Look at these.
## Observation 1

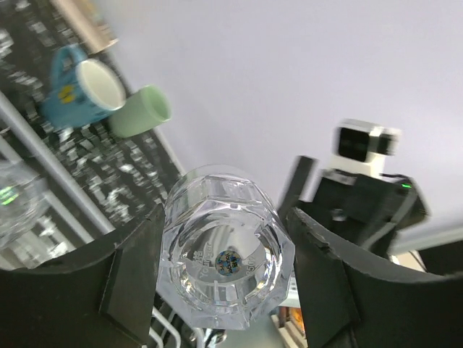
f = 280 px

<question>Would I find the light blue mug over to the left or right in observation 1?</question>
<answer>left</answer>
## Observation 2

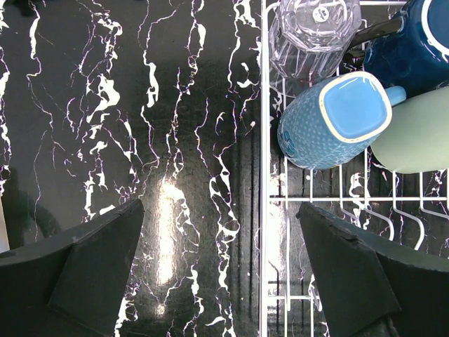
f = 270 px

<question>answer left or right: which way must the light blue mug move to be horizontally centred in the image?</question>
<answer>left</answer>
